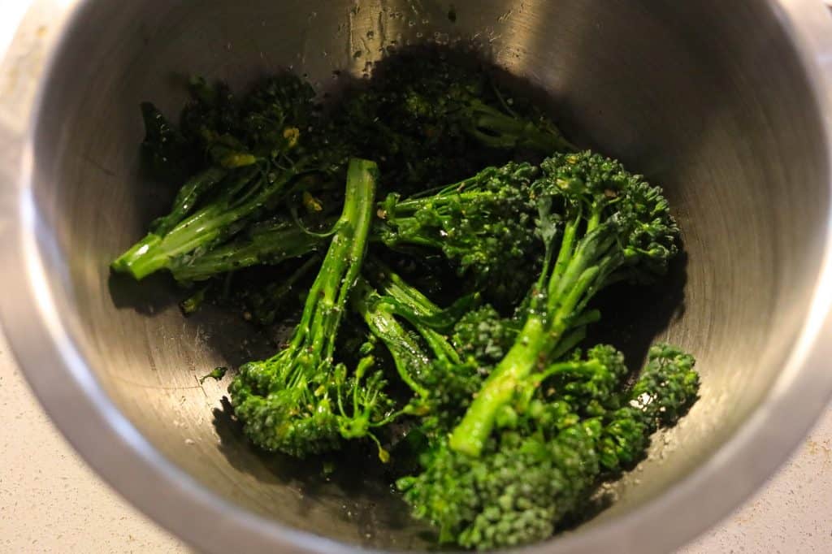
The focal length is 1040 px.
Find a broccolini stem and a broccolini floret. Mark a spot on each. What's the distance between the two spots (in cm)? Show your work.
Broccolini stem: pixel (539, 337), depth ≈ 32.2 cm
Broccolini floret: pixel (577, 269), depth ≈ 33.4 cm
Difference in the image plane ≈ 2.5 cm
Depth difference = 33.4 - 32.2 = 1.2 cm
Straight-line distance = sqrt(difference in the image plane^2 + depth difference^2) = sqrt(2.5^2 + 1.2^2) = 2.8 cm
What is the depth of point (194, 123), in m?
0.361
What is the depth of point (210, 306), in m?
0.373
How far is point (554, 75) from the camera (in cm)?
40.0
